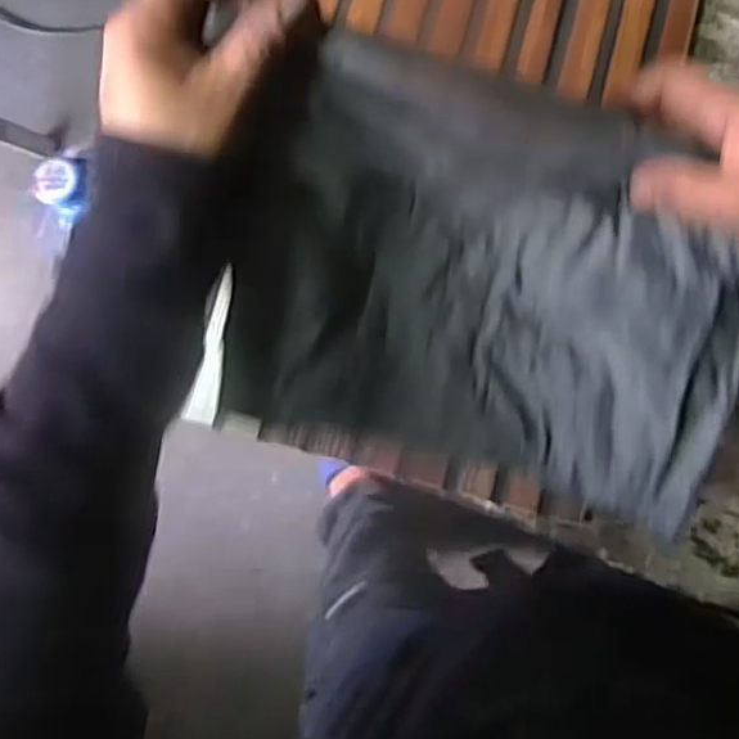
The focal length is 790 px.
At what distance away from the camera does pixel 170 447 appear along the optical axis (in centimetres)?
140.0

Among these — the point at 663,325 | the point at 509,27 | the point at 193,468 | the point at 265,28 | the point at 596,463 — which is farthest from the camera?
the point at 193,468

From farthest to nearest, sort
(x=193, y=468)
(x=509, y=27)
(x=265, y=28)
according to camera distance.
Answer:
(x=193, y=468) > (x=509, y=27) > (x=265, y=28)

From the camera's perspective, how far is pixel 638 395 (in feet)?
1.271

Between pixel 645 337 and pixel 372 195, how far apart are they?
0.488 ft

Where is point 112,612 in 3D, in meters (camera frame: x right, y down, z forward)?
(-0.097, 0.089, 0.353)

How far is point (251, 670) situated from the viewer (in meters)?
1.419

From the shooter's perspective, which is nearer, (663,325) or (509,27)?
(663,325)

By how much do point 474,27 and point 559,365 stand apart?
26.9cm

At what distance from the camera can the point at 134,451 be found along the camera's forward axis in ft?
1.121

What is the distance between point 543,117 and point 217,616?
123.3 centimetres

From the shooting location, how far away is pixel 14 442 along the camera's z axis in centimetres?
31.9

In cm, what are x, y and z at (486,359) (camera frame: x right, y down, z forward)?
(6.2, -0.8, 41.0)

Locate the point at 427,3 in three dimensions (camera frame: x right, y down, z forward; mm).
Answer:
(40, -264, 528)

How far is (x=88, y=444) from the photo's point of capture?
0.323m

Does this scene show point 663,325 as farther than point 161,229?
Yes

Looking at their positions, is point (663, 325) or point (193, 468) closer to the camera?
point (663, 325)

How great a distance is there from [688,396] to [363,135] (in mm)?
202

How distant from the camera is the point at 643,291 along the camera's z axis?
1.197 feet

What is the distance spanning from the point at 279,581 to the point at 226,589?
0.272 ft

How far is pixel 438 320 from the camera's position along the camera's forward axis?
401mm

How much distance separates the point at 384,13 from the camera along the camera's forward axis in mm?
531

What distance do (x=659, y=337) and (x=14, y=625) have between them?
0.927 ft
